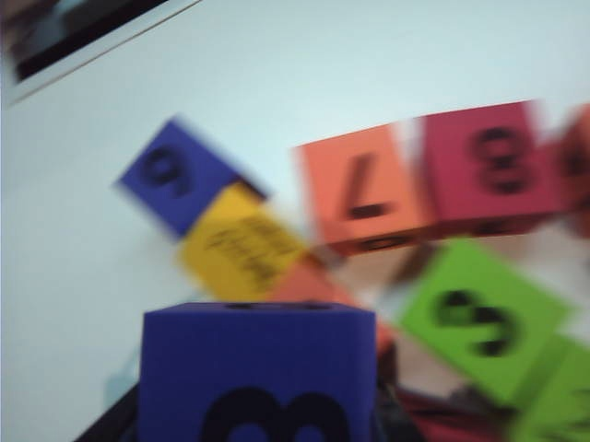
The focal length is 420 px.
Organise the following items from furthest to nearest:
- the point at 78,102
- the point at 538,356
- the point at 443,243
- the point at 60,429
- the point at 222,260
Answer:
the point at 78,102 → the point at 60,429 → the point at 443,243 → the point at 222,260 → the point at 538,356

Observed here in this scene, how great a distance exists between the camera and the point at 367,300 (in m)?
0.23

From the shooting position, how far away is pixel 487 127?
181mm

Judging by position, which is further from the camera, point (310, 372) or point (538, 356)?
point (538, 356)

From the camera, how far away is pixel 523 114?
0.18 meters

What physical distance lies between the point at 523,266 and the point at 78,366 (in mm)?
258

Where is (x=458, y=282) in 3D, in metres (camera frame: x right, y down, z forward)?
(0.063, 0.024, 0.170)

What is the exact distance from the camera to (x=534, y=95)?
22.9 centimetres

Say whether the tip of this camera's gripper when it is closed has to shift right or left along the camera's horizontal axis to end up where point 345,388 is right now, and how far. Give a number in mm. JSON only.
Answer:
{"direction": "right", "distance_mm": 18}

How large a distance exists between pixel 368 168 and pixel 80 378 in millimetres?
211

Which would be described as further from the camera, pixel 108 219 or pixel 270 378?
pixel 108 219

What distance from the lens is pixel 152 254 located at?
25.9 cm

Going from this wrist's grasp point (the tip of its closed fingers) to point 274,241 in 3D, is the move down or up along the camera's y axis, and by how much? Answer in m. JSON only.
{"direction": "up", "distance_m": 0.029}

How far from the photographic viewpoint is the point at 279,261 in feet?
0.62

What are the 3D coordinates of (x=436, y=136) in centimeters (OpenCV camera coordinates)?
(5.9, -3.8, 18.5)

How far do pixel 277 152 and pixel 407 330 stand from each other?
0.14 m

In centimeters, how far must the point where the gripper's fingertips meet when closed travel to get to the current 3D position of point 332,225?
10.1

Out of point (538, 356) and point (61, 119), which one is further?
point (61, 119)

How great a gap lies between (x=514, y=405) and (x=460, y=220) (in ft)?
0.24

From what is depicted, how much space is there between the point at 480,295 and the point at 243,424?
0.12 metres

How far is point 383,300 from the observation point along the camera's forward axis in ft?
0.73

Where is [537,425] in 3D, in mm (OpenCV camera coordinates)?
(86, 75, 154)

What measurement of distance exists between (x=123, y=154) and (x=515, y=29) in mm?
252

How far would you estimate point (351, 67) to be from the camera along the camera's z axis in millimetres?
257

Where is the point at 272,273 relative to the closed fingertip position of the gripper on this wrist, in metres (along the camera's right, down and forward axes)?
(-0.004, -0.015, 0.093)

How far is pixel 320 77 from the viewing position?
0.853 ft

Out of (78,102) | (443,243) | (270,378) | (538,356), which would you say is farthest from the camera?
(78,102)
